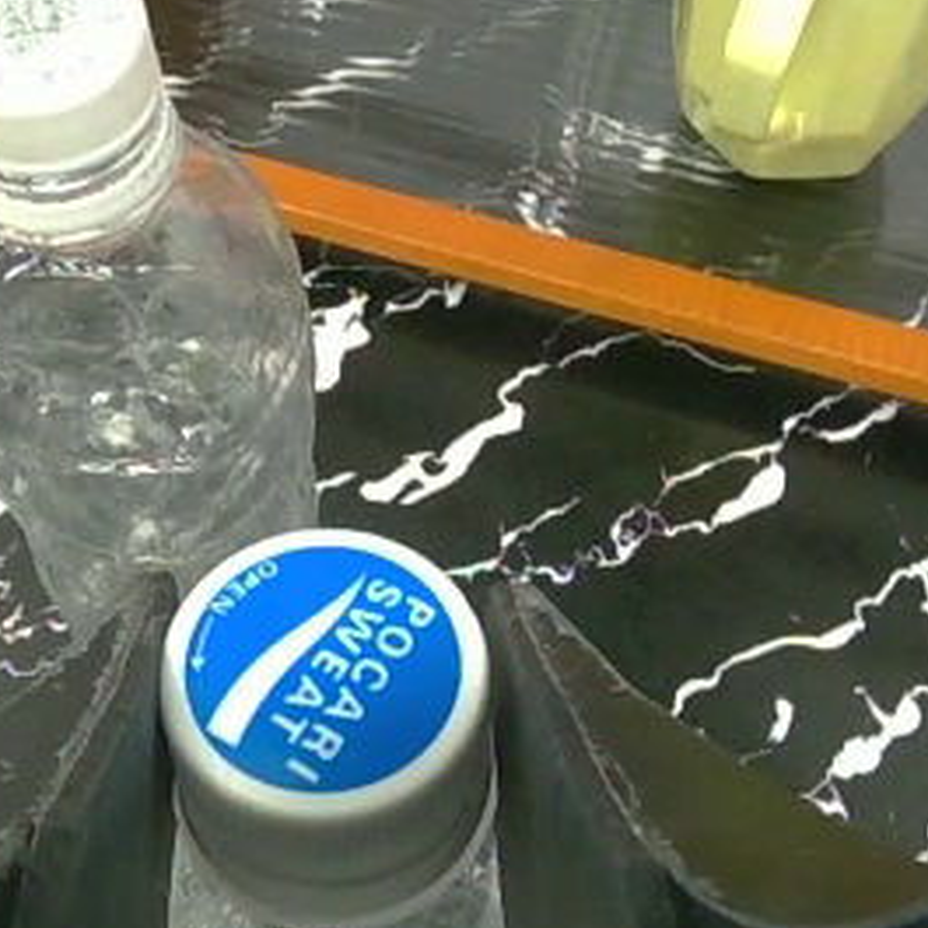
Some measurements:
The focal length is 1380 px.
> Rotate the picture so its right edge becomes the top. Is the white cap at x=327, y=656 now above or below the bottle at x=110, y=306?
Above.
> Slicing the image top to bottom at a point between the white cap at x=327, y=656 and the bottle at x=110, y=306, would the white cap at x=327, y=656 be in the right or left half?
Right.
> If the camera moved only as far as the white cap at x=327, y=656 is away, would it still fall short of the bottle at x=110, y=306?
Yes.
